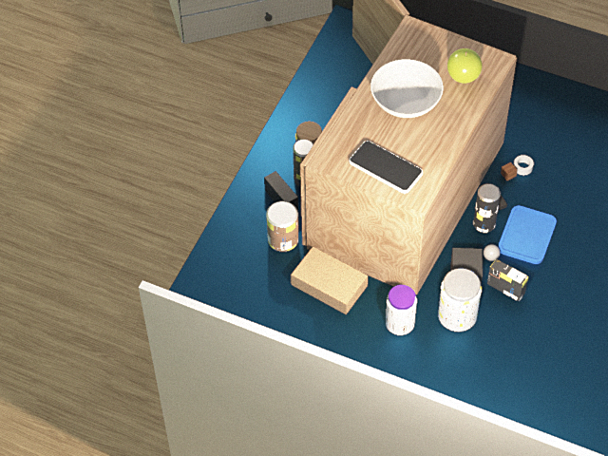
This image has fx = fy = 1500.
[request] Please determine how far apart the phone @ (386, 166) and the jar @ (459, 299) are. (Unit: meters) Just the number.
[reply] 0.3
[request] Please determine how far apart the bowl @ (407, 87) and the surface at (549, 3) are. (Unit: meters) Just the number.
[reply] 2.0
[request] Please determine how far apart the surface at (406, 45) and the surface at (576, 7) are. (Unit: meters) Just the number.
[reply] 1.9
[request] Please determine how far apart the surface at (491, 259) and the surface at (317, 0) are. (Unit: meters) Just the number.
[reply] 1.9
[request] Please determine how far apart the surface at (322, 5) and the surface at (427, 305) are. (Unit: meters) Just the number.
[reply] 2.0
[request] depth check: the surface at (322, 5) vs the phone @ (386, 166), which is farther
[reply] surface at (322, 5)
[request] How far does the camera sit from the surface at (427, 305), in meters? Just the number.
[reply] 3.5
